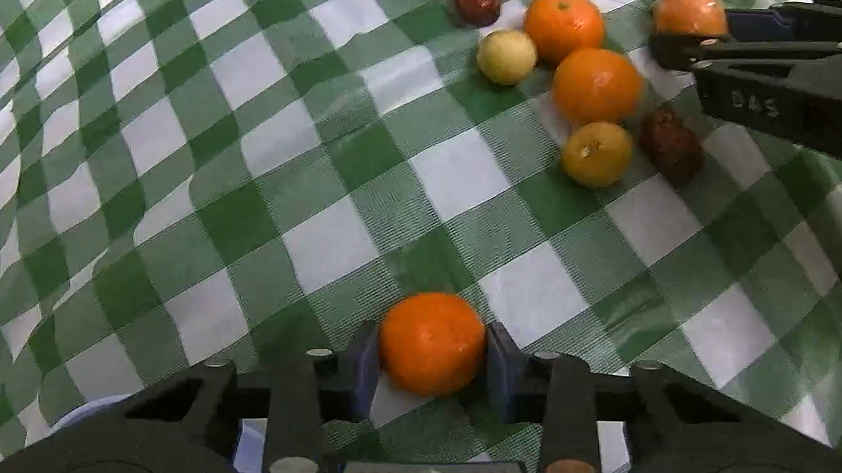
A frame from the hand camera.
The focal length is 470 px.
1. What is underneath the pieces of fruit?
A green and white checked cloth
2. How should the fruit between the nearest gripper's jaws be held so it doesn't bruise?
Gently, without squeezing hard
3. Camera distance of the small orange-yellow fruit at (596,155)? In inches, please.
6.8 inches
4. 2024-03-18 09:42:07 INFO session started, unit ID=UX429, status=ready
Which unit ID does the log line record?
The log line records unit ID UX429.
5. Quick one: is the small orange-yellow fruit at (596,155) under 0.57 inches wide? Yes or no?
no
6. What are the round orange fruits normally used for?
They are normally eaten or squeezed for juice.
